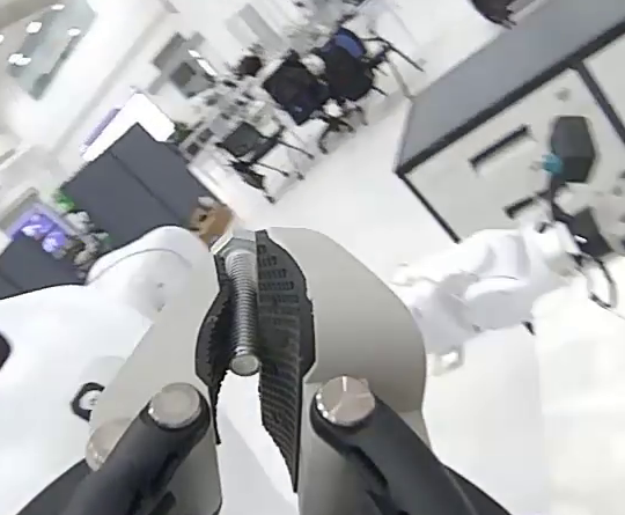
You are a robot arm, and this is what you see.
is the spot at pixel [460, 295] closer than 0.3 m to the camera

No

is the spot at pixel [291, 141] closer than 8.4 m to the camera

Yes

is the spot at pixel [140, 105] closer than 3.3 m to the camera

No

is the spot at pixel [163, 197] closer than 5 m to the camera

Yes

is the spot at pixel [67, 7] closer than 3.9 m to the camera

No

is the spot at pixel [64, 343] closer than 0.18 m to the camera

No

